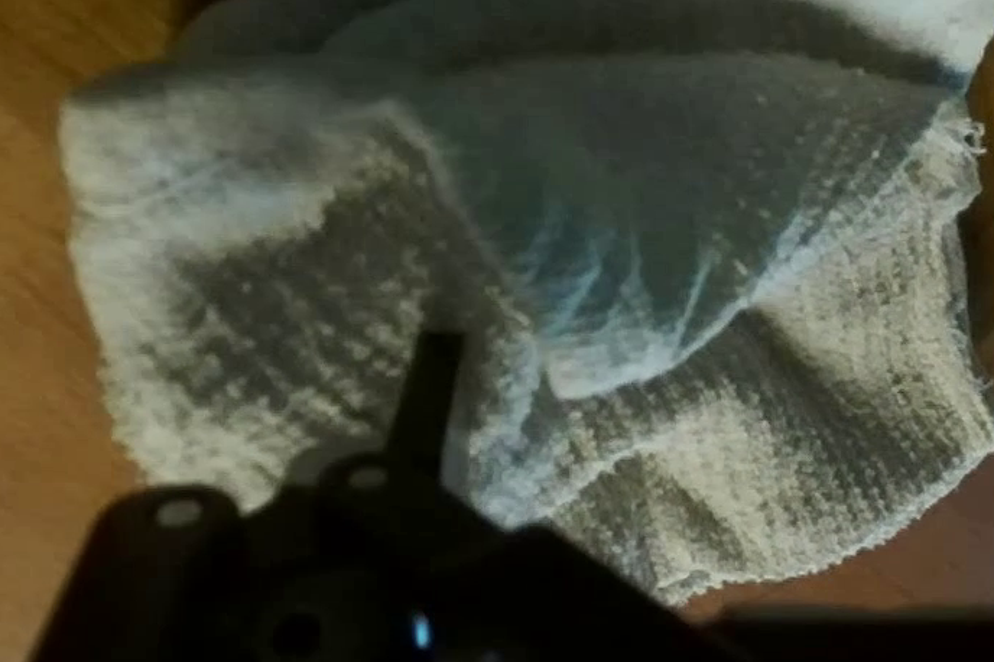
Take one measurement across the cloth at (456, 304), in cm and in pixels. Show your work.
Physical span ~ 15.6 cm
Opposite edges: (131, 459), (984, 53)
Span in pixels = sqrt((984 - 131)**2 + (459 - 53)**2) = 945 px
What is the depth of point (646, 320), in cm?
15.5
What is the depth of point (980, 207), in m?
0.253
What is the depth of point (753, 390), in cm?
21.3
